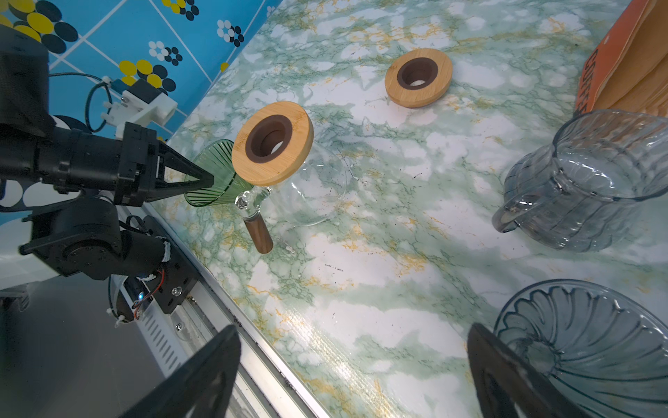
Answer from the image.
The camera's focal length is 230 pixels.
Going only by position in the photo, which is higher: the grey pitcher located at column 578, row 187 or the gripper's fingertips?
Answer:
the grey pitcher located at column 578, row 187
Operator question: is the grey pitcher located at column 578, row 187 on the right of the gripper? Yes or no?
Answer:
yes
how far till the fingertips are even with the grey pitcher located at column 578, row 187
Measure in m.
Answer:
0.101
